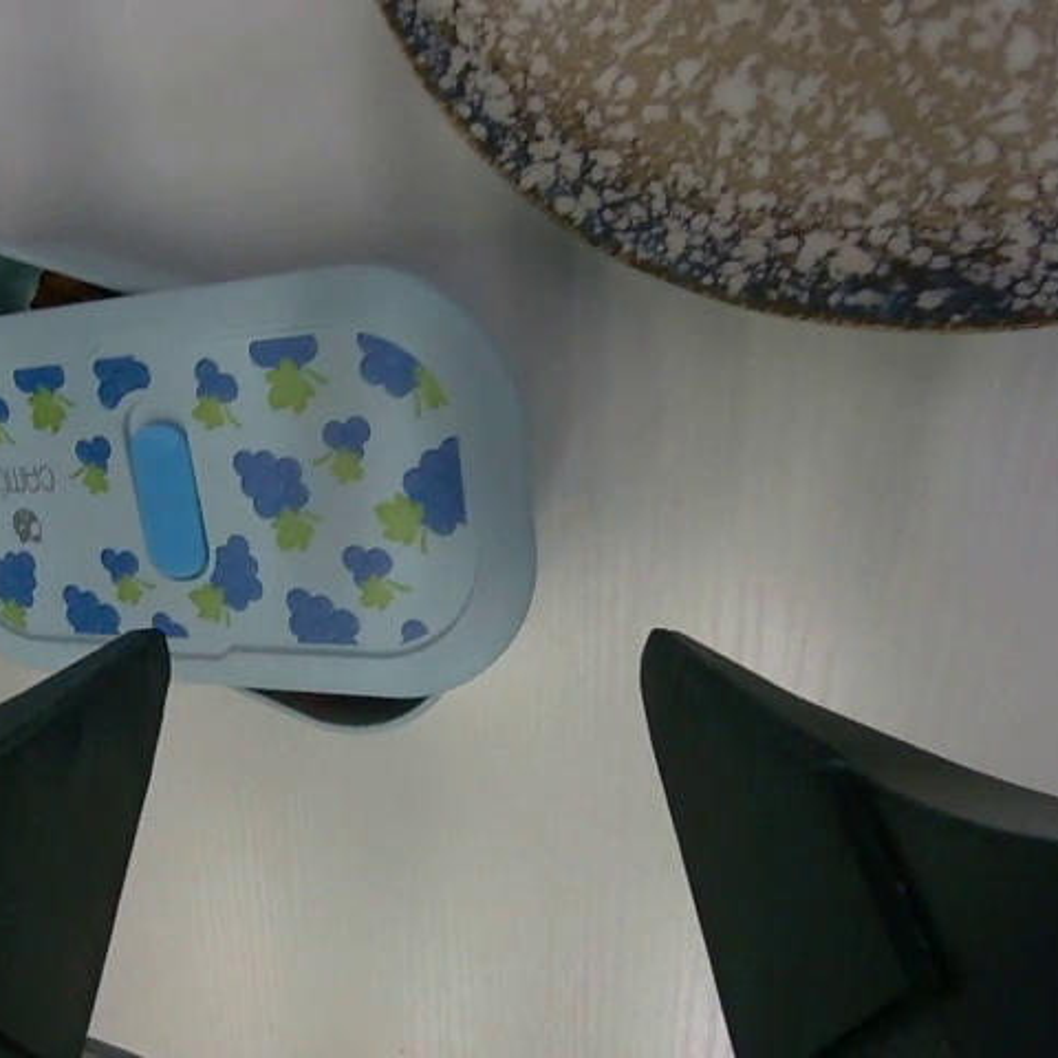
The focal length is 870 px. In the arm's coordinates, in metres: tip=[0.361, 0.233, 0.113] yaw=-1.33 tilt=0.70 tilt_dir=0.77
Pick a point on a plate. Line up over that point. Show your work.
Plate: pixel (891, 164)
Going straight down, the gripper lands at: (489, 568)
Error right in the image ≈ 0.073 m
Error up in the image ≈ 0.085 m
Image right, in the arm's axes = (cos(yaw), sin(yaw)) = (cos(-1.33), sin(-1.33)) = (0.238, -0.971)
Image up, in the arm's axes = (-sin(yaw), cos(yaw)) = (0.971, 0.238)
Move = error right × image right + error up × image up = 0.073 × (0.238, -0.971) + 0.085 × (0.971, 0.238) = (0.100, -0.051) m
Goal = tip + move = (0.361, 0.233) + (0.100, -0.051) = (0.461, 0.182) m
Distance to move = √(0.100² + (-0.051)²) = 0.112 m
Lined up already (within 0.02 m)? 0.112 ≥ 0.02, so no
